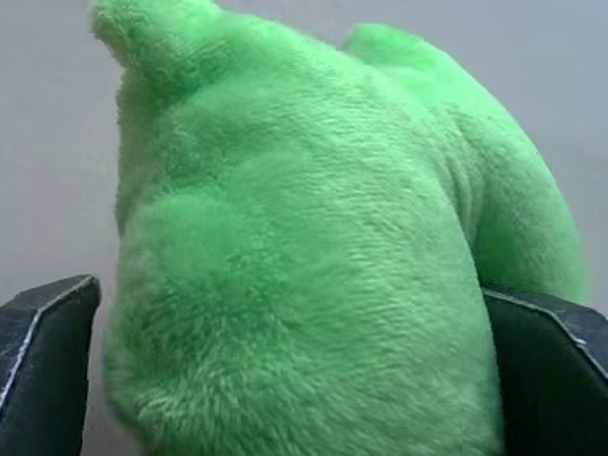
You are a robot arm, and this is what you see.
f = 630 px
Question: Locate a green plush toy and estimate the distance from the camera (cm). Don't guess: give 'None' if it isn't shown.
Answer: [298, 165], 8.0 centimeters

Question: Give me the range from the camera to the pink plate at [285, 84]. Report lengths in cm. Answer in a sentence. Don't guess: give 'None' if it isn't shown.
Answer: None

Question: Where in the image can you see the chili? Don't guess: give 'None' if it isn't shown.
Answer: None

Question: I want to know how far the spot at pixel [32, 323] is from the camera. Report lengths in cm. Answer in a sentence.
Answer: Its depth is about 7.5 centimeters.

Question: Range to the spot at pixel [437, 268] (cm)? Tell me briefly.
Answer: Estimated at 7.9 centimeters.

